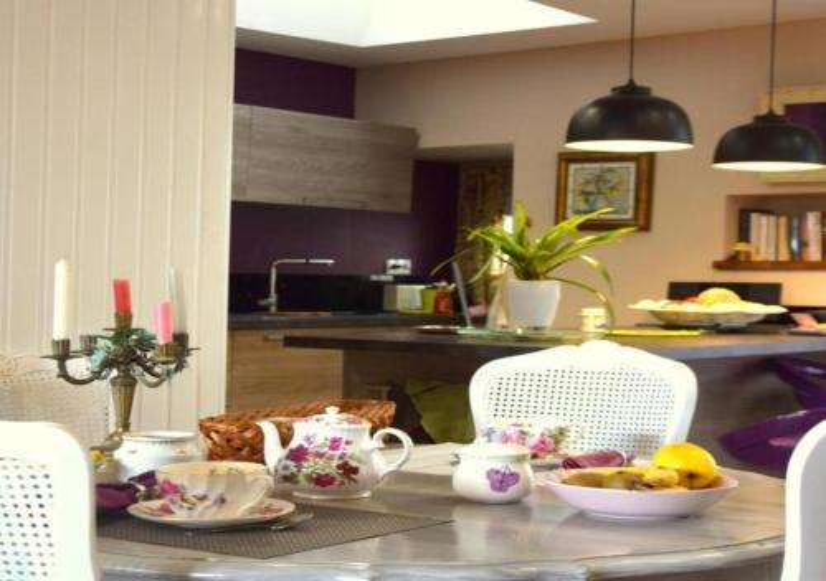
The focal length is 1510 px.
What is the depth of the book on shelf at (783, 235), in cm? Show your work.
Edges: (783, 215), (783, 261)
Physical span ≈ 22.4 cm
Span in pixels = 261 - 215 = 46 px
Distance = focal length · physical span / span in pixels = 1510 · 22.4 / 46 = 735.3 cm
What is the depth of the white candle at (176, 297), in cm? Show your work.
Edges: (174, 269), (180, 333)
Physical span ≈ 9.9 cm
Span in pixels = √((180 - 174)² + (333 - 269)²) = 64 px
Distance = focal length · physical span / span in pixels = 1510 · 9.9 / 64 = 233.6 cm
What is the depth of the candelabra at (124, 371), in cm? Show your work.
Edges: (45, 357), (196, 348)
Physical span ≈ 22.4 cm
Span in pixels = √((196 - 45)² + (357 - 348)²) = 151 px
Distance = focal length · physical span / span in pixels = 1510 · 22.4 / 151 = 224.0 cm
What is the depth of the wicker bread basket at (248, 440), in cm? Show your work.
Edges: (205, 442), (394, 417)
Physical span ≈ 30.6 cm
Span in pixels = √((394 - 205)² + (442 - 417)²) = 191 px
Distance = focal length · physical span / span in pixels = 1510 · 30.6 / 191 = 241.9 cm
